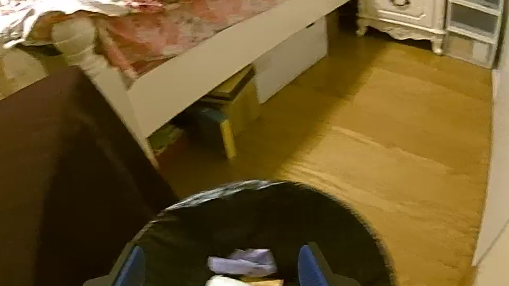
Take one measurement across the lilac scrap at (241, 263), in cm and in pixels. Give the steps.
Physical size ≈ 7.9 cm
Opposite edges: (207, 263), (275, 263)
Size in pixels = 275 − 207 = 68 px
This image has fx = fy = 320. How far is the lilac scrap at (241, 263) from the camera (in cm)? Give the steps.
Distance = focal length × physical size ÷ size in pixels = 320 × 7.9 ÷ 68 = 37.2 cm
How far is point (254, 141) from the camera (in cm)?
113.2
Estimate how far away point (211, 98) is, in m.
1.023
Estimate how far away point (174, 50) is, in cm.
79.8
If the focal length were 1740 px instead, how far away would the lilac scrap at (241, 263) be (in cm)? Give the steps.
Distance = focal length × physical size ÷ size in pixels = 1740 × 7.9 ÷ 68 = 202.1 cm
